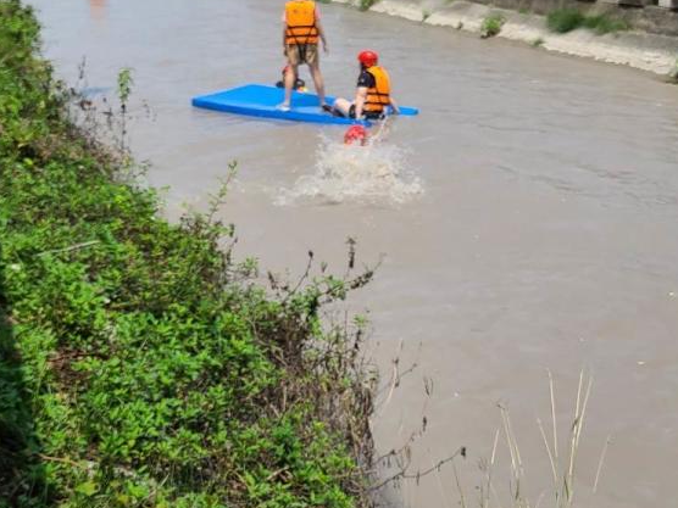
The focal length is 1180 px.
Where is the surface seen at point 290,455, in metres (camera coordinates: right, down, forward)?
(-0.19, 0.80, 4.74)

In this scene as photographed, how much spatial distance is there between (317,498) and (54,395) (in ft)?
3.89

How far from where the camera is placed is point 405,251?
923 centimetres

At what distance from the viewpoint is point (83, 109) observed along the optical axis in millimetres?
11932

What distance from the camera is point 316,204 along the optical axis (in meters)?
10.6

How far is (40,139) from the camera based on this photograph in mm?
8731

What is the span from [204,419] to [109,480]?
2.19 ft

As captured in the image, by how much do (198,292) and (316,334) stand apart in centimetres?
64

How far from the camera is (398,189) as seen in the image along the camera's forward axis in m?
11.1

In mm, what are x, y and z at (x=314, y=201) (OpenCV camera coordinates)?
(-224, -474, 10658)

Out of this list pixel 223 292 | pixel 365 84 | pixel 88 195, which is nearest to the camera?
pixel 223 292

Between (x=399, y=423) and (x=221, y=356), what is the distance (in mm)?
1290

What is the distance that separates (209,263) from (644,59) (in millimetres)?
13543

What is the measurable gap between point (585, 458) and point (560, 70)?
1398 centimetres

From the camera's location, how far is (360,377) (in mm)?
5878

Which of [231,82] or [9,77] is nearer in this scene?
[9,77]

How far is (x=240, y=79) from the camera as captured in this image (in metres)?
18.3

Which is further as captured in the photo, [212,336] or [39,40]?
[39,40]

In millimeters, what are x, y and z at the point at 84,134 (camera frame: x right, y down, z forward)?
(-2376, -1122, 11132)

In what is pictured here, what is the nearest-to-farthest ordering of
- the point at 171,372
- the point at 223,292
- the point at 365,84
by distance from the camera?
the point at 171,372 → the point at 223,292 → the point at 365,84

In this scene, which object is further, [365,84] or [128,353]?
[365,84]

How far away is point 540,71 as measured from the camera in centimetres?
1896

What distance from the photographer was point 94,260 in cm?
628
